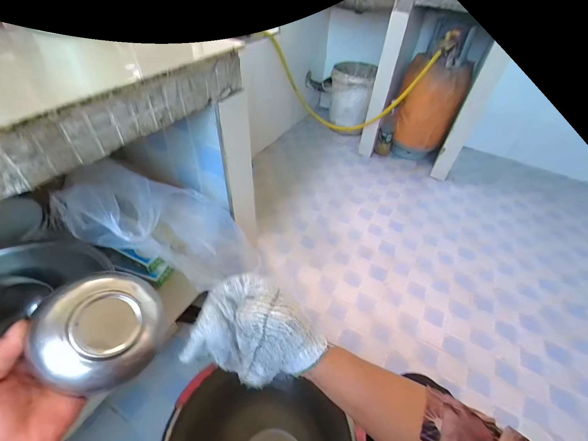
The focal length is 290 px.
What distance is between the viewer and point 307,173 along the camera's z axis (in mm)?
1553

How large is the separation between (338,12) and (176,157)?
1.568 m

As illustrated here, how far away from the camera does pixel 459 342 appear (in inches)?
36.41

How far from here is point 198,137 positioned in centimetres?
54.0

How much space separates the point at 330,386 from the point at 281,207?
2.860ft

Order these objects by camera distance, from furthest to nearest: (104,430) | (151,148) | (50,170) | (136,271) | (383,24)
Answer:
(383,24) → (104,430) → (151,148) → (136,271) → (50,170)

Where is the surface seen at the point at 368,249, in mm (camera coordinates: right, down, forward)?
(297, 115, 1144)

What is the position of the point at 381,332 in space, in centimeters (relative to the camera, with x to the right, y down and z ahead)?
(28.3, 36.2, 91.9)

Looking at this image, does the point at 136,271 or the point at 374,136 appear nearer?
the point at 136,271

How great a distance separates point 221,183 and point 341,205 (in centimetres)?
82.8

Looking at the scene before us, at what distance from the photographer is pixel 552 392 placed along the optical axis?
0.872 meters

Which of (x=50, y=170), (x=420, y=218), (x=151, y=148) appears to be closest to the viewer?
(x=50, y=170)

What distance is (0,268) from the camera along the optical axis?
44.2cm

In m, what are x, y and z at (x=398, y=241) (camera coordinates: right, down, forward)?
(0.440, 0.089, 1.196)

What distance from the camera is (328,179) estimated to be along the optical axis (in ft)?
5.062

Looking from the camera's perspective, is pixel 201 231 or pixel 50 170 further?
pixel 201 231

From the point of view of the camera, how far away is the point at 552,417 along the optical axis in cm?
82.2

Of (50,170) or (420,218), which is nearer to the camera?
(50,170)

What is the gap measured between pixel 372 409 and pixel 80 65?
64.5 cm

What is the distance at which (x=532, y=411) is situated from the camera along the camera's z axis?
827 millimetres

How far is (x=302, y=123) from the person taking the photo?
1771 millimetres

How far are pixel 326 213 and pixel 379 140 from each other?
0.547 metres

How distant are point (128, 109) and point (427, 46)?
1.559m
